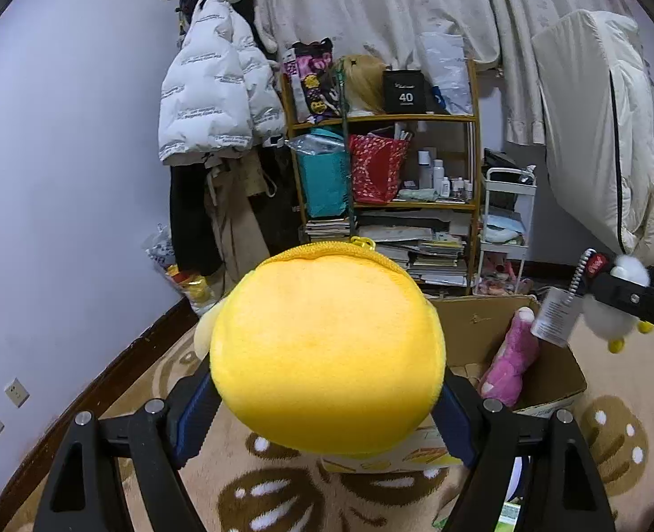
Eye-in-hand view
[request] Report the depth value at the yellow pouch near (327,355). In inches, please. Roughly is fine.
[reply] 3 inches
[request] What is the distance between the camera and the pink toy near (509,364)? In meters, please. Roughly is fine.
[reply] 0.23 meters
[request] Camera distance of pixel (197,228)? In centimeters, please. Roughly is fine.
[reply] 95 centimeters
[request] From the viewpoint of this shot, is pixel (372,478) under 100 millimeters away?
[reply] Nope
